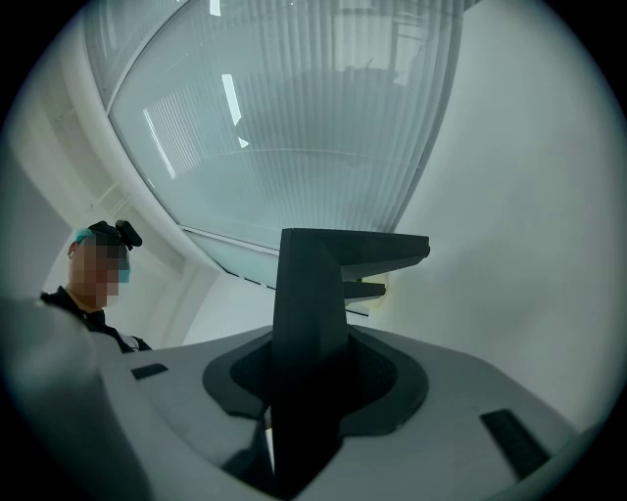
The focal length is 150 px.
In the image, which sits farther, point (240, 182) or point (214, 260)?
point (214, 260)

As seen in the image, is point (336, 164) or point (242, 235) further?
point (242, 235)

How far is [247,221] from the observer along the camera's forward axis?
2.278 ft

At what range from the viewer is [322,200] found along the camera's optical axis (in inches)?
18.67

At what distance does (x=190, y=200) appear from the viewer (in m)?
0.691

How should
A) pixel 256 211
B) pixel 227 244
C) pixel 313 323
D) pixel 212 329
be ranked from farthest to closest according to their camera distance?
pixel 212 329
pixel 227 244
pixel 256 211
pixel 313 323

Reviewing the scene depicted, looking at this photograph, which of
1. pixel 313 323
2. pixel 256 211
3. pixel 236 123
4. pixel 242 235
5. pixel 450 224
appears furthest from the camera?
pixel 242 235

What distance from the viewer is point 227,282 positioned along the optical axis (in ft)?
5.599

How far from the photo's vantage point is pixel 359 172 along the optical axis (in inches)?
14.32

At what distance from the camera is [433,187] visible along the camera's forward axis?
23.3 cm

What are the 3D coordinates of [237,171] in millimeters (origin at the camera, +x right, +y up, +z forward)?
(-280, 283, 466)

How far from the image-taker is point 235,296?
5.252 feet

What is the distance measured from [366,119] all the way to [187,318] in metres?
2.715

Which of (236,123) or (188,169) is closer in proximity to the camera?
(236,123)

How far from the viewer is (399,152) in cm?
28.6

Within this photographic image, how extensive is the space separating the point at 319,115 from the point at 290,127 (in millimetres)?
83

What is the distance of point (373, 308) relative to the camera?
1.378 ft

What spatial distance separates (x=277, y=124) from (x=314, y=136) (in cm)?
10.5

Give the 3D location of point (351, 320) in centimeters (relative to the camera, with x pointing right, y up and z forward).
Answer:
(38.0, -74.4, 144.0)

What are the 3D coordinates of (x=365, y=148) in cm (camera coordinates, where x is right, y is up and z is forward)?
(12.3, 24.5, 30.7)

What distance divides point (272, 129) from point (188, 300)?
99.79 inches

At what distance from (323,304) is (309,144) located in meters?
0.397

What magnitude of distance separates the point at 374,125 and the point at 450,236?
0.277 m
